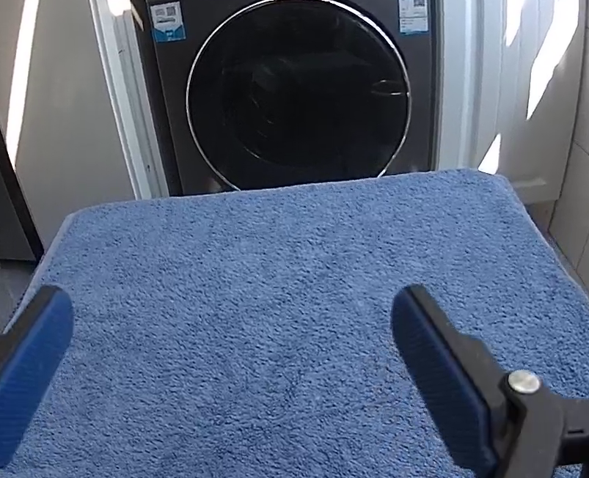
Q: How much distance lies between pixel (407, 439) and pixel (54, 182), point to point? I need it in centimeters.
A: About 96.9 cm.
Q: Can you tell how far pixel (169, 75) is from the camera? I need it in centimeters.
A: About 88.7 cm.
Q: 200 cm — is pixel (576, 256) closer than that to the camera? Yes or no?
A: Yes.
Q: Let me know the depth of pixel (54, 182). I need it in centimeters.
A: About 96.3 cm.
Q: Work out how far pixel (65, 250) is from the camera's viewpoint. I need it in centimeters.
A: About 50.4 cm.
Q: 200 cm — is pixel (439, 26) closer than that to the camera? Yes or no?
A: Yes.
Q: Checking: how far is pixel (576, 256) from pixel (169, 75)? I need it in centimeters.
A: About 113.2 cm.
